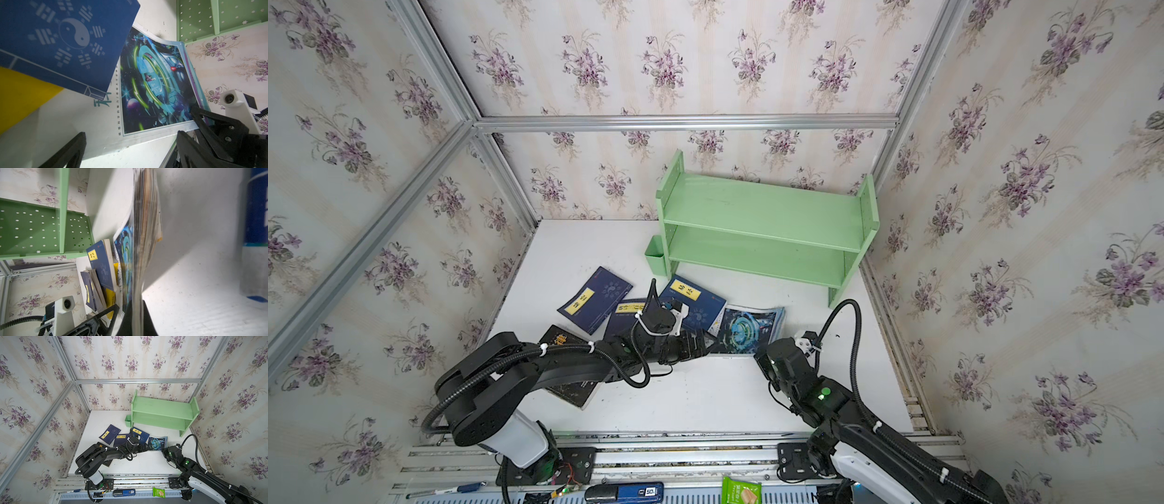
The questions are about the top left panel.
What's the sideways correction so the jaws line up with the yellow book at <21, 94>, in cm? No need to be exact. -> 8 cm to the left
